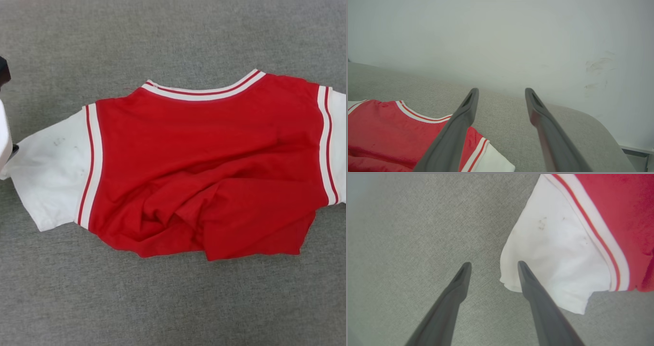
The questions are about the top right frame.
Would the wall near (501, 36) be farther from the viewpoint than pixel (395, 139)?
yes
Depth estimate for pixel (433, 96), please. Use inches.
approximately 13 in
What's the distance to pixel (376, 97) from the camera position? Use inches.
approximately 11 in
